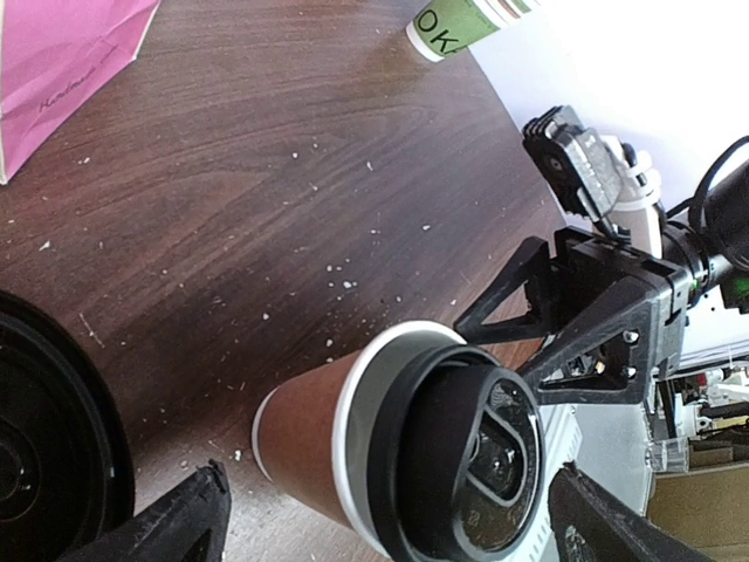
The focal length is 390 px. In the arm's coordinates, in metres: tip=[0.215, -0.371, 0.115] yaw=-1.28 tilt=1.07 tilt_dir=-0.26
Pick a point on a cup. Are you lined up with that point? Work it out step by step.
Cup: pixel (313, 424)
Going straight down, the gripper lands at: (351, 488)
Error right in the picture ≈ -0.001 m
Error up in the picture ≈ 0.020 m
Picture right, in the arm's axes = (cos(yaw), sin(yaw)) = (cos(-1.28), sin(-1.28)) = (0.287, -0.958)
Picture up, in the arm's axes = (-sin(yaw), cos(yaw)) = (0.958, 0.287)
Move = error right * picture right + error up * picture up = -0.001 * (0.287, -0.958) + 0.020 * (0.958, 0.287) = (0.019, 0.007) m
New position = tip + move = (0.215, -0.371) + (0.019, 0.007) = (0.234, -0.364) m
Distance to move = sqrt(0.019^2 + 0.007^2) = 0.02025 m
Lined up (within 0.02 m)? 0.02025 >= 0.02, so no
